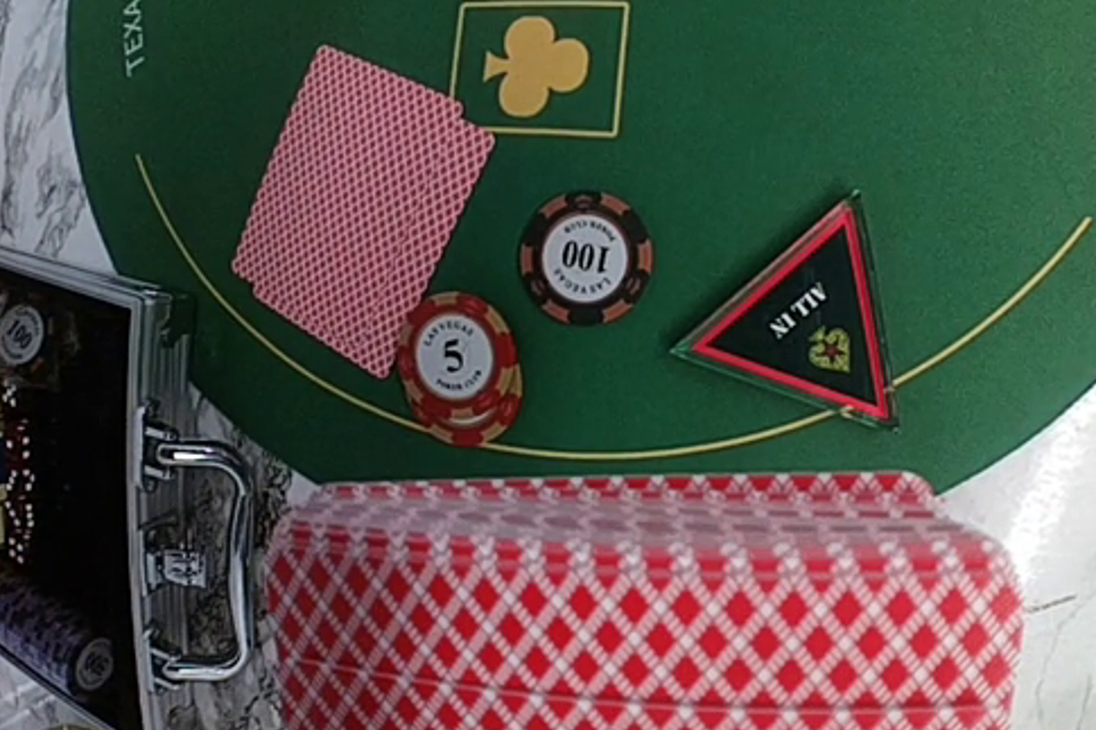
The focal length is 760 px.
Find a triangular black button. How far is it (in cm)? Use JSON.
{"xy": [803, 319], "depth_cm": 21.1}
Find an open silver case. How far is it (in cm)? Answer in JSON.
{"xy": [30, 484], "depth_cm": 27.7}
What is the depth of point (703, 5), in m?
0.212
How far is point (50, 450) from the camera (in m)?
0.272
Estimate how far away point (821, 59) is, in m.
0.207
